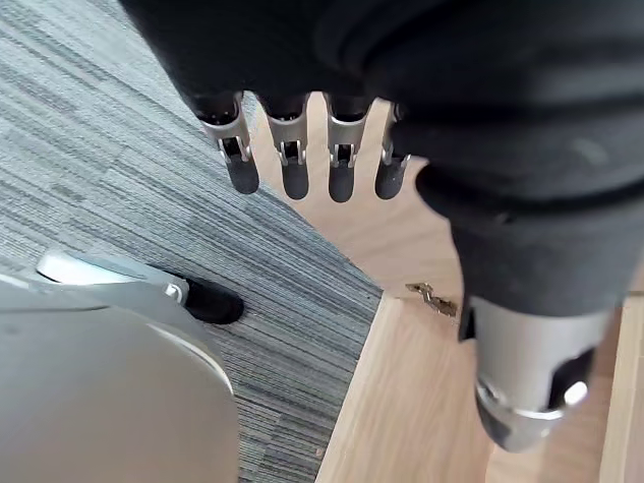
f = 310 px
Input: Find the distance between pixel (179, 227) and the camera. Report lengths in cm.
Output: ~57.1 cm
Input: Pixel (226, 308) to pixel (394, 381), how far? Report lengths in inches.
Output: ~14.3 in
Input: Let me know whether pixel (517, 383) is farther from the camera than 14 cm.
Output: no
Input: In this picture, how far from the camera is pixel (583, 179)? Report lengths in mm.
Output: ~41 mm
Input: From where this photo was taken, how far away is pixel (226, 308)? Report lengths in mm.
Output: ~565 mm
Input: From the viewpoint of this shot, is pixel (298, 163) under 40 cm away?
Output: yes
